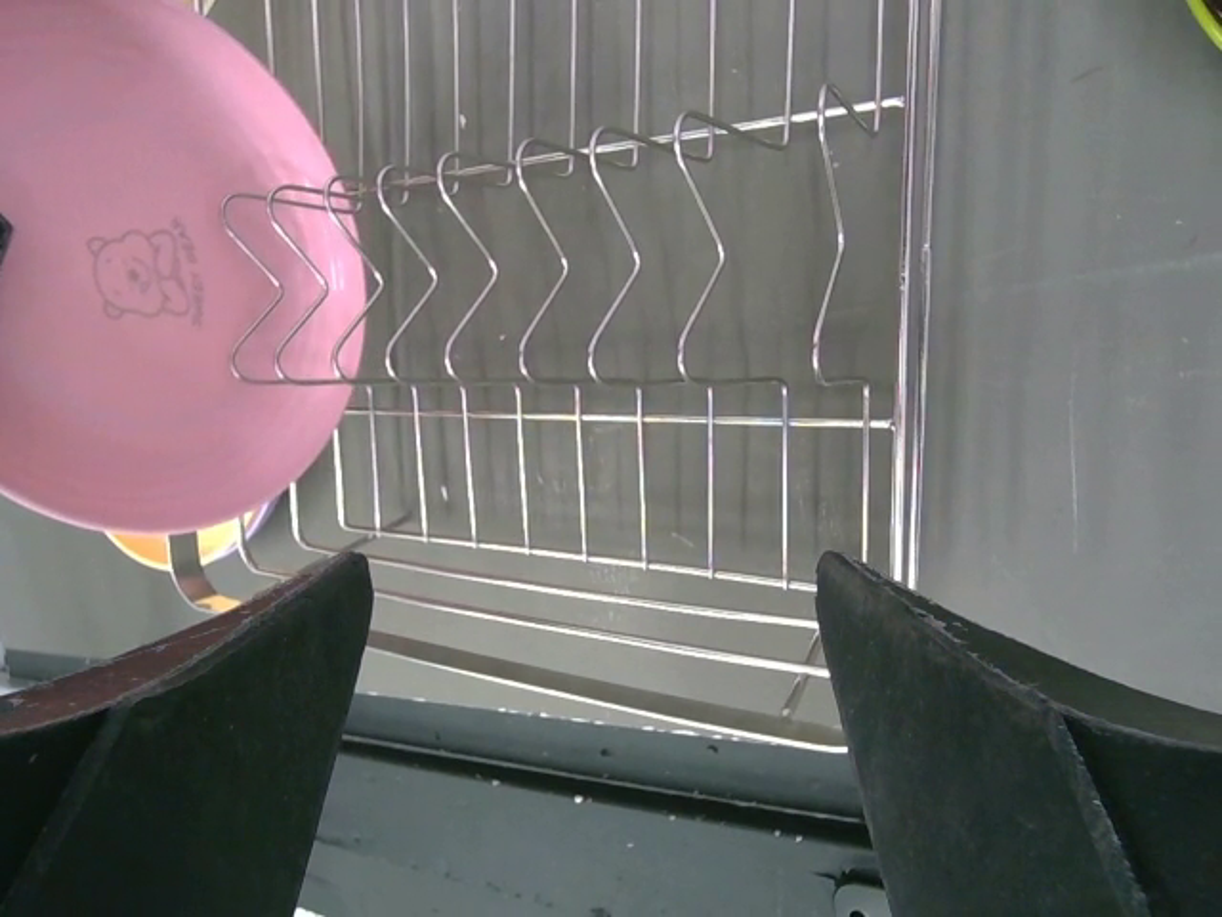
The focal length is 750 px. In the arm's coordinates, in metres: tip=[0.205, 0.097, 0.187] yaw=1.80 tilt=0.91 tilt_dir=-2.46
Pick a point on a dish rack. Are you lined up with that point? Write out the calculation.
Dish rack: at (638, 392)
Spot straight below the gripper: (811, 483)
Gap right in the picture ≈ -0.077 m
Gap up in the picture ≈ 0.036 m
Picture right, in the arm's axes = (cos(yaw), sin(yaw)) = (cos(1.80), sin(1.80)) = (-0.227, 0.974)
Picture up, in the arm's axes = (-sin(yaw), cos(yaw)) = (-0.974, -0.227)
Move = gap right · picture right + gap up · picture up = -0.077 · (-0.227, 0.974) + 0.036 · (-0.974, -0.227) = (-0.018, -0.083) m
Goal = tip + move = (0.205, 0.097) + (-0.018, -0.083) = (0.187, 0.014) m
Length of the move = √((-0.018)² + (-0.083)²) = 0.085 m
Lined up (within 0.02 m)? 0.085 ≥ 0.02, so no
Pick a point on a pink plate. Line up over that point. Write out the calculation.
Pink plate: at (138, 115)
Spot straight below the gripper: (811, 483)
Gap right in the picture ≈ -0.215 m
Gap up in the picture ≈ 0.136 m
Picture right, in the arm's axes = (cos(yaw), sin(yaw)) = (cos(1.80), sin(1.80)) = (-0.227, 0.974)
Picture up, in the arm's axes = (-sin(yaw), cos(yaw)) = (-0.974, -0.227)
Move = gap right · picture right + gap up · picture up = -0.215 · (-0.227, 0.974) + 0.136 · (-0.974, -0.227) = (-0.084, -0.240) m
Goal = tip + move = (0.205, 0.097) + (-0.084, -0.240) = (0.121, -0.143) m
Length of the move = √((-0.084)² + (-0.240)²) = 0.254 m
Already lined up (within 0.02 m)? 0.254 ≥ 0.02, so no
